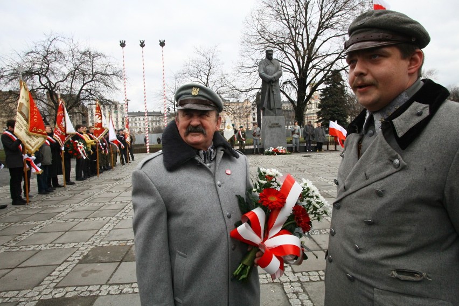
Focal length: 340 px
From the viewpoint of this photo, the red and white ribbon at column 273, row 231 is 138.4 cm away.
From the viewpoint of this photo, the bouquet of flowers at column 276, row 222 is 137.2 cm away.
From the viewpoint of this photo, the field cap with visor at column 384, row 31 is 110.6 cm away.
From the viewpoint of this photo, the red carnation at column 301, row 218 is 142.1 cm away.
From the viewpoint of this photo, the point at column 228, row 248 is 135.1 cm away.
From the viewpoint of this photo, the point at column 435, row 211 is 100.8 cm away.
